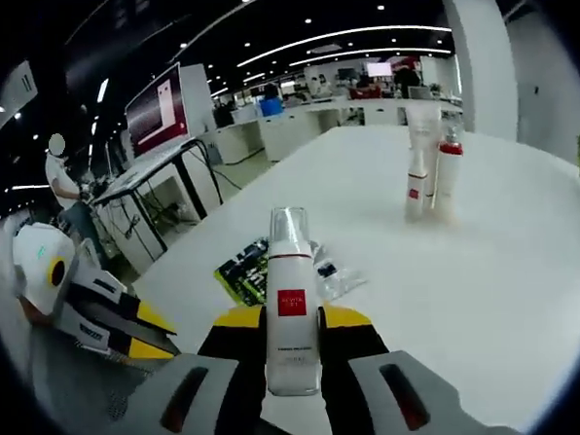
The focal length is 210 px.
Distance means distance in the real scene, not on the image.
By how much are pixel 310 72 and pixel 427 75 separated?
3201 mm

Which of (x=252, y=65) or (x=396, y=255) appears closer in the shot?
(x=396, y=255)

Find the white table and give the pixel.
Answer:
(486, 279)

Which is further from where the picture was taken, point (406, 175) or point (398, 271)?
point (406, 175)

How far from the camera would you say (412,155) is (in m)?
0.270

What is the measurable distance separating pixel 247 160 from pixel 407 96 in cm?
338.5

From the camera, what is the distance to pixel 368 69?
3.677m

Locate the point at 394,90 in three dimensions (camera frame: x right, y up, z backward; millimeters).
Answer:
(2361, 2876, -3585)

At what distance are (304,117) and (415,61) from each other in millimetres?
4120

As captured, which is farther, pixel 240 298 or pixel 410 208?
pixel 410 208

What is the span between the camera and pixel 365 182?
457 mm

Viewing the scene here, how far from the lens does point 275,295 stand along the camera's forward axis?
0.111 meters

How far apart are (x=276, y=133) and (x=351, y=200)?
273.9 centimetres

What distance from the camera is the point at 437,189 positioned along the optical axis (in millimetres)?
265

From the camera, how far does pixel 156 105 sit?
18.46 inches

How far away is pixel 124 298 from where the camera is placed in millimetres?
147

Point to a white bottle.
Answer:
(292, 308)

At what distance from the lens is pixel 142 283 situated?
321 millimetres

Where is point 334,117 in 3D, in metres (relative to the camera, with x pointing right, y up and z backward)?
(0.776, 1.770, -3.275)
